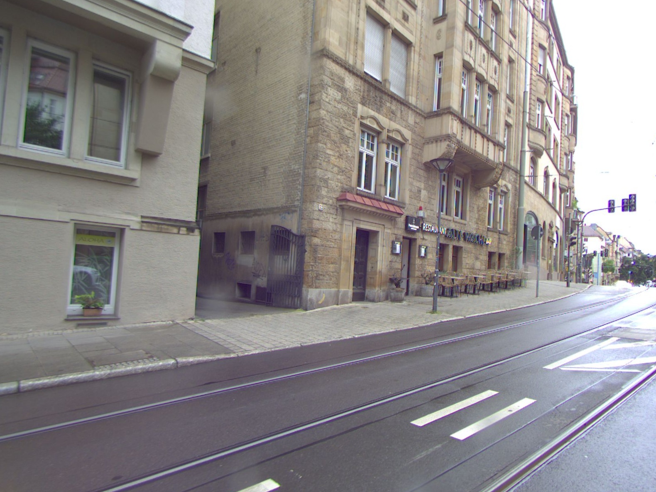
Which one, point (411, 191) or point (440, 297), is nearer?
point (440, 297)

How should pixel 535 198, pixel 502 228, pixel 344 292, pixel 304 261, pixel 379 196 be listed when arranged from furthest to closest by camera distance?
pixel 535 198
pixel 502 228
pixel 379 196
pixel 344 292
pixel 304 261

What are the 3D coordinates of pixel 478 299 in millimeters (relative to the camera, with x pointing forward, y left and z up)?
(14207, -5282, -1803)

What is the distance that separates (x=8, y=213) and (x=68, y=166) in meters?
1.23

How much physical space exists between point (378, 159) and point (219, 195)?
20.1 ft

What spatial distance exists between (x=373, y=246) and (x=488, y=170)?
8.13 m

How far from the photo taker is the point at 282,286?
11.9 m

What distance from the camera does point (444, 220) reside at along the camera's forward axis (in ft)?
55.7

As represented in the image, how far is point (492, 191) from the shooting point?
2119 cm

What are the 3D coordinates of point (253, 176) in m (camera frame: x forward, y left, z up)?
(13.68, 2.48, 2.22)

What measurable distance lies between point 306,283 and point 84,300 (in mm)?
5308

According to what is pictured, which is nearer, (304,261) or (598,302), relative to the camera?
(304,261)

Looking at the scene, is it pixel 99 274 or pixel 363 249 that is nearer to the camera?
pixel 99 274

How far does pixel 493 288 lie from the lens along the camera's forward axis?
17.8 m

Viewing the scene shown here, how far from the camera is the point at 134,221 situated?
825cm

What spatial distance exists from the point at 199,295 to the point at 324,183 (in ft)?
23.1

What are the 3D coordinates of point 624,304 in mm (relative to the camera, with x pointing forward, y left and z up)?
(13422, -9870, -1875)

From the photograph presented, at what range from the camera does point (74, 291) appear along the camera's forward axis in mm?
8166

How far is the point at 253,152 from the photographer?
548 inches

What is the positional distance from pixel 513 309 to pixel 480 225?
808 centimetres

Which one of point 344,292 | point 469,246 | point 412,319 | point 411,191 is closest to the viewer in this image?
point 412,319

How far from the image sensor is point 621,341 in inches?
285

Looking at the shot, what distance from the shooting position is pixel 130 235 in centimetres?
825
